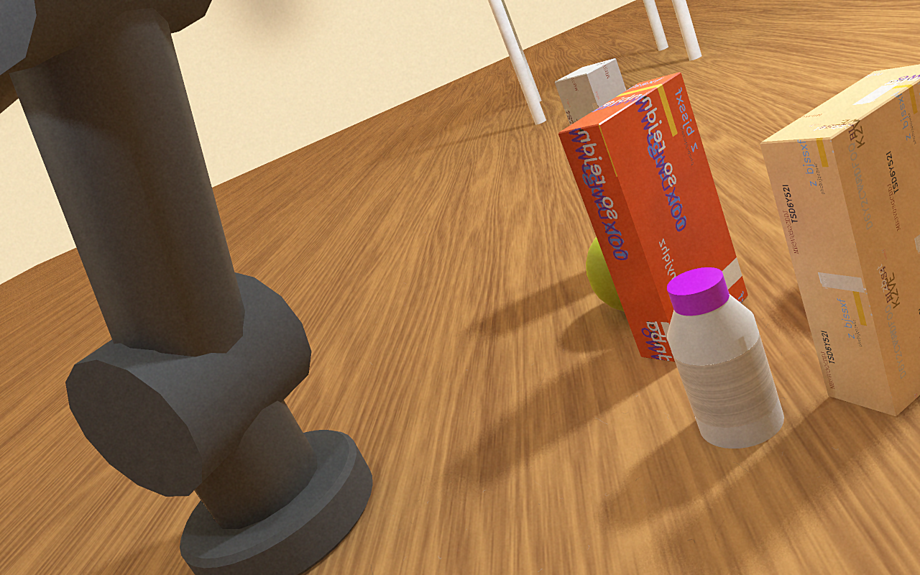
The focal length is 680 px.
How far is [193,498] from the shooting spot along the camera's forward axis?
0.604 m

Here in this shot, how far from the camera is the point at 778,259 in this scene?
55.8 centimetres

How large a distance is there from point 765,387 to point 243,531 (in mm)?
338

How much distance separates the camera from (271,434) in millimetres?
452

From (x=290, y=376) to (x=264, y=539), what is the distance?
0.105 m

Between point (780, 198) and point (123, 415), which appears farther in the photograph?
point (123, 415)

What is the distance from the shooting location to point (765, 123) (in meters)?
0.903

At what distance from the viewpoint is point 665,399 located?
1.476 feet

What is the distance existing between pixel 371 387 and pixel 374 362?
0.192 ft

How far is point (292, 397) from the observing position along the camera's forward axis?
722 mm

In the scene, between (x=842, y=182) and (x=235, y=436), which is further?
(x=235, y=436)

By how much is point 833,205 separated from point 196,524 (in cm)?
45.0

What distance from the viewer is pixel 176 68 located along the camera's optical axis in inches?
14.45

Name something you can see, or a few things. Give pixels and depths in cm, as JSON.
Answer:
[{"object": "box", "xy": [650, 202], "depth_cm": 45.3}]

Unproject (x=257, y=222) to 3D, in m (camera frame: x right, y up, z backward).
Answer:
(-0.644, 0.207, -2.165)

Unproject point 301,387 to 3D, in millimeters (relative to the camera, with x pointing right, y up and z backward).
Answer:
(-172, -108, -738)

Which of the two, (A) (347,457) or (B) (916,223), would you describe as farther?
(A) (347,457)

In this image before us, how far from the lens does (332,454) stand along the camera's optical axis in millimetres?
495
